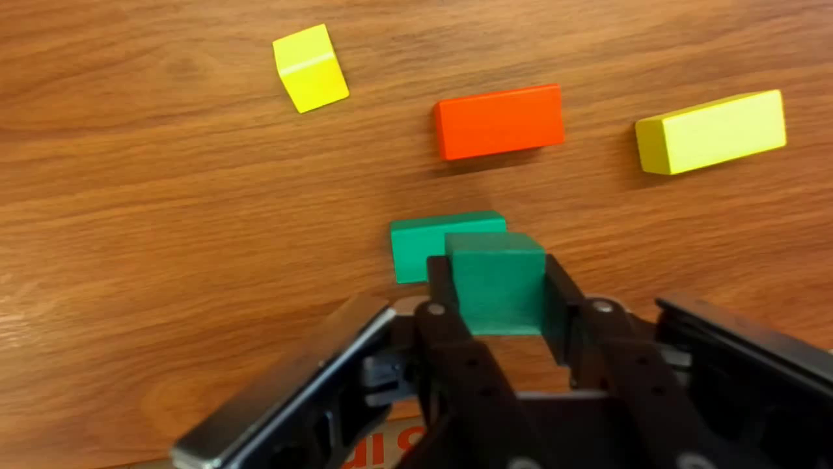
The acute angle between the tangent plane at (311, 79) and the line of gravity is 44°.
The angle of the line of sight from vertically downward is 10°.
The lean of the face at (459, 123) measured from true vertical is 88°.
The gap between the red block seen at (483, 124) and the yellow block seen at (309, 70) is 4.9 cm.
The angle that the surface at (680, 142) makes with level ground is 2°.
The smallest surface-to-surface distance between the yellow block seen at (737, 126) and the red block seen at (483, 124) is 4.8 cm.
